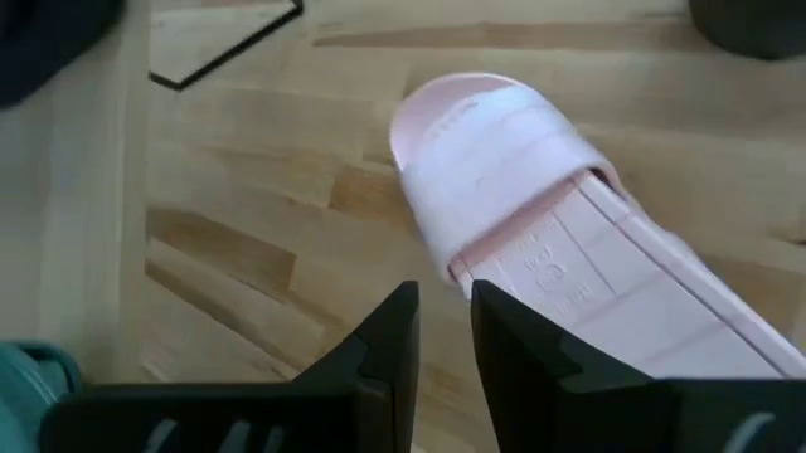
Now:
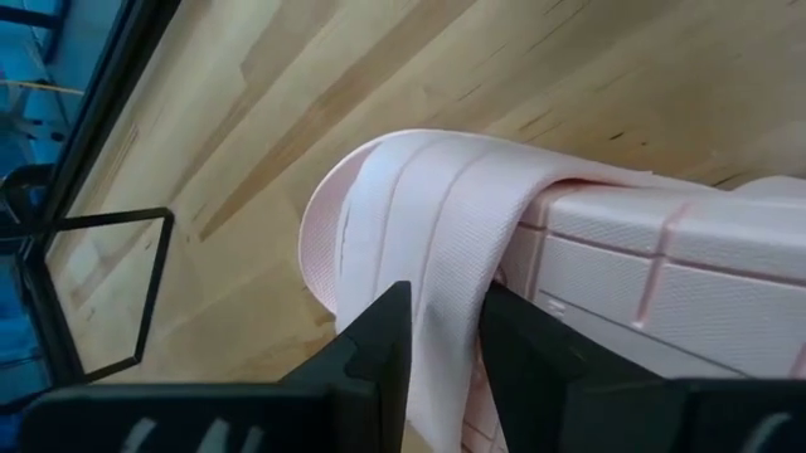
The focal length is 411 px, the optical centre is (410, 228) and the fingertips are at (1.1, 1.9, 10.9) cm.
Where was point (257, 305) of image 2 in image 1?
[326, 118]
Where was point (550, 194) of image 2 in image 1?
[589, 172]
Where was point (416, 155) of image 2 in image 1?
[528, 107]
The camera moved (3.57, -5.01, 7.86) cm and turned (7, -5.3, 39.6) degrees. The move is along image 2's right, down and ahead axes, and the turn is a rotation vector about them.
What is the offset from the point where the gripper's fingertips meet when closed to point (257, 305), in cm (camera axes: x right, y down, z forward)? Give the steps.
Same point in image 1: (326, 118)
Lens distortion: small
Corrected for the turn = (326, 118) rotated by (-7, 5.3, -39.6) degrees = (331, 231)
Disparity in x = 331 - 257 = 74 px
Pixels from centre = 331 - 410 = -79 px
Depth = (focal length × move right - pixels from centre × move ahead) / disparity = (411 × 3.57 - (-79) × 7.86) / 74 = (1467.27 - (-620.94)) / 74 = 2088.21 / 74 = 28.2 cm
Right of the camera = (x - centre x) × depth / focal length = (257 - 410) × 28.2 / 411 = -10.5 cm
Down from the camera = (y - centre y) × depth / focal length = (305 - 228) × 28.2 / 411 = 5.3 cm
From the fingertips = (right, down, depth) - fingertips = (-10.5, 5.3, 28.2) - (1.1, 1.9, 10.9) = (-11.6, 3.4, 17.3) cm
Is that point where the fingertips would close? no
